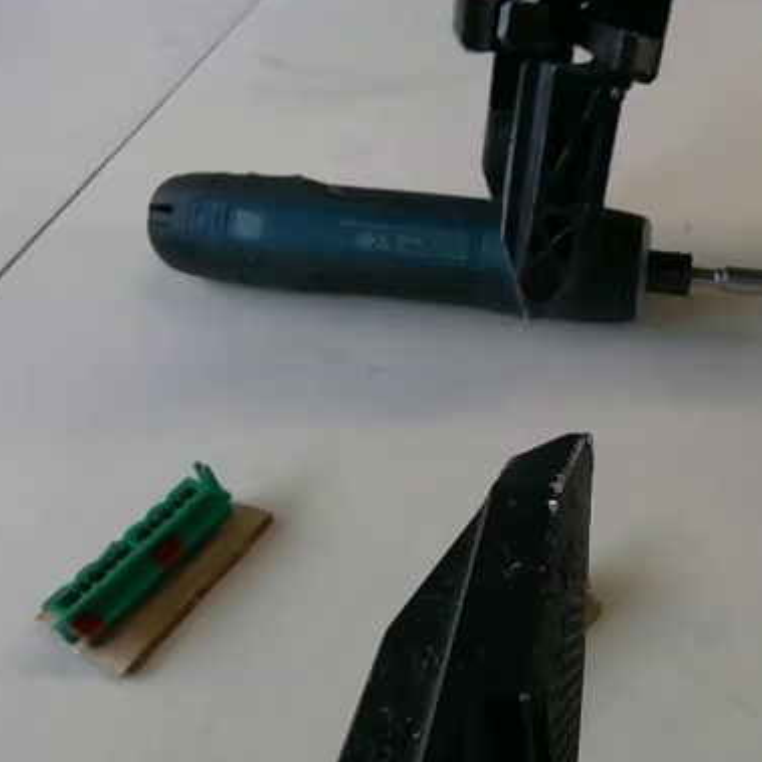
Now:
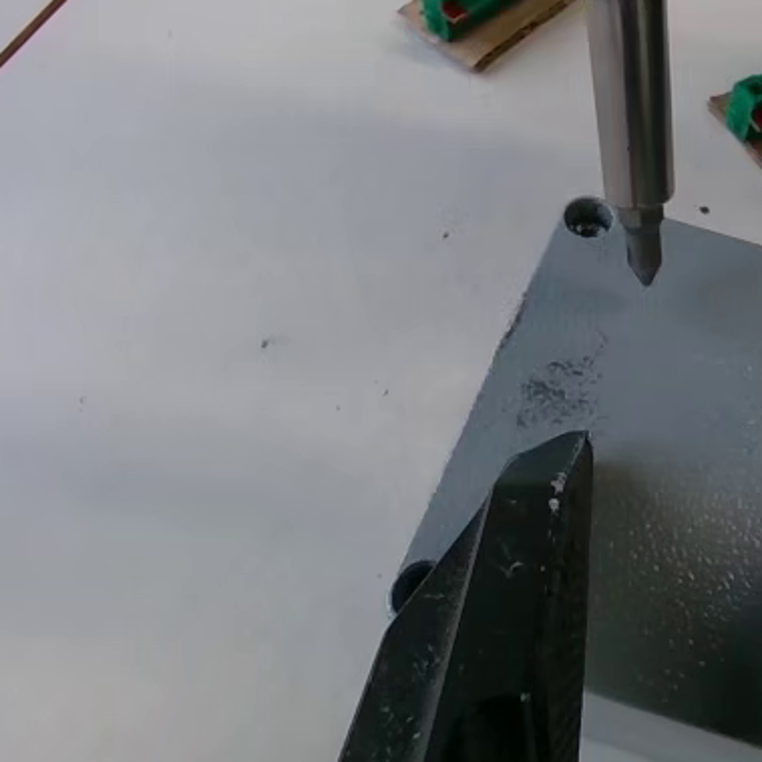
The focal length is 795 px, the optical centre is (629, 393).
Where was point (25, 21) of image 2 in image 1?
out of view
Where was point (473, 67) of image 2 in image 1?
[125, 672]
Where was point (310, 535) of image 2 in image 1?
out of view
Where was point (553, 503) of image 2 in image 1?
on the gripper
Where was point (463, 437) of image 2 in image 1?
out of view
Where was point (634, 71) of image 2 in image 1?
moved
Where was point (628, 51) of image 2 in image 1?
moved
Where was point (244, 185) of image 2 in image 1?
out of view
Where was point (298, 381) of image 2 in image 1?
out of view
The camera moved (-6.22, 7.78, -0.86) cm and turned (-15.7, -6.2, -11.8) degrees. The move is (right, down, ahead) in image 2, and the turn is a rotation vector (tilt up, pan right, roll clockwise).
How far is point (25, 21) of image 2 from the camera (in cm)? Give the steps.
Same point in image 1: out of view, so can't triangulate
Estimated depth: about 21.2 cm
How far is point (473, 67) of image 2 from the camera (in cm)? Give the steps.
Same point in image 1: (125, 672)
Lens distortion: too large to triangulate
Estimated depth: about 21.3 cm
